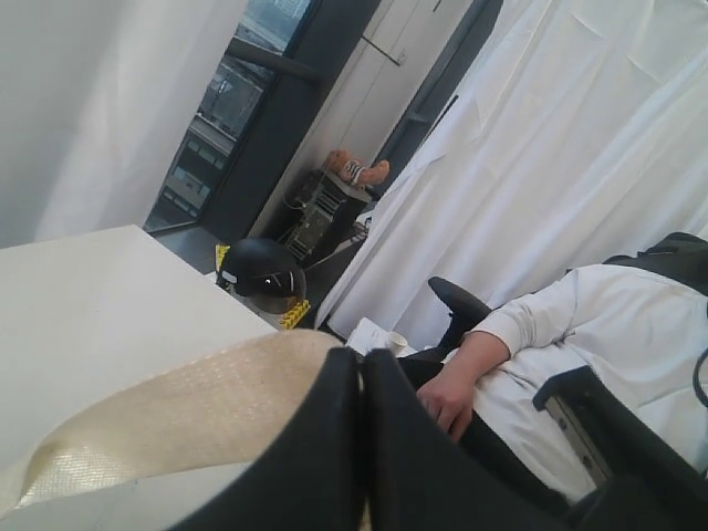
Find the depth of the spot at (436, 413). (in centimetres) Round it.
84 centimetres.
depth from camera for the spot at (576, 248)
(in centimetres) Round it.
200 centimetres.
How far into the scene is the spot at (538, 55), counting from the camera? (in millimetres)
2002 millimetres.
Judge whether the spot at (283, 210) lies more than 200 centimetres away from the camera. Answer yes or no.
Yes.
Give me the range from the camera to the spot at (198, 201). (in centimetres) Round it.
236 centimetres.
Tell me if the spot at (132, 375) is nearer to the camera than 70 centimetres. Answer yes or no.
Yes.
